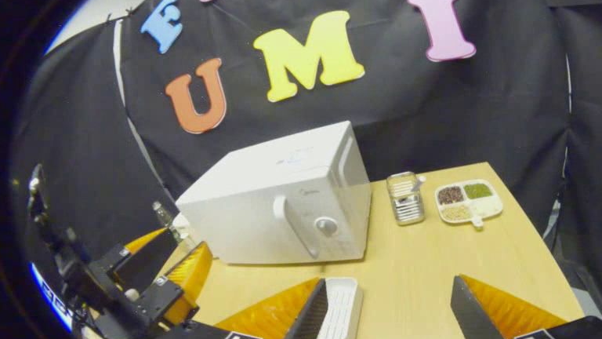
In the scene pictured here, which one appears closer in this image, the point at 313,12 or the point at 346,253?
the point at 346,253

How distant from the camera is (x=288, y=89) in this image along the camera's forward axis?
0.878 metres

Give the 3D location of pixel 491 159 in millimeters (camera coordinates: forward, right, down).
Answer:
(700, 670, -52)

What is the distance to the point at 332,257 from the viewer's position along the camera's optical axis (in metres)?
0.524

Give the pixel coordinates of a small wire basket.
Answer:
(407,196)

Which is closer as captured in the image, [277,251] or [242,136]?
[277,251]

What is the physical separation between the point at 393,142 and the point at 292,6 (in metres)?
0.694

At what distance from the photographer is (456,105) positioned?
2.222 feet

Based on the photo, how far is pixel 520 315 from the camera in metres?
0.056

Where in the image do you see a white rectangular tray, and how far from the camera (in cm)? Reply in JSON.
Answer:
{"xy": [341, 310], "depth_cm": 40.2}

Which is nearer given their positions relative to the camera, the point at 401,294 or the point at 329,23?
the point at 401,294

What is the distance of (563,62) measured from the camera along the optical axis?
411mm

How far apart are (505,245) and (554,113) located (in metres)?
0.652

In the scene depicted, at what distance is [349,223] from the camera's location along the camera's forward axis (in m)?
0.466

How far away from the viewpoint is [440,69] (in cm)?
64.4

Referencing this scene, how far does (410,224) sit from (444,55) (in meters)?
0.603

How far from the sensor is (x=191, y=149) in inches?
43.10

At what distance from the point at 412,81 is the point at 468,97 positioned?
198 millimetres

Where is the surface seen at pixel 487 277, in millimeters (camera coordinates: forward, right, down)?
(312, 318, 223)

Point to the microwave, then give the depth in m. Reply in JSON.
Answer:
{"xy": [274, 198], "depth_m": 0.470}
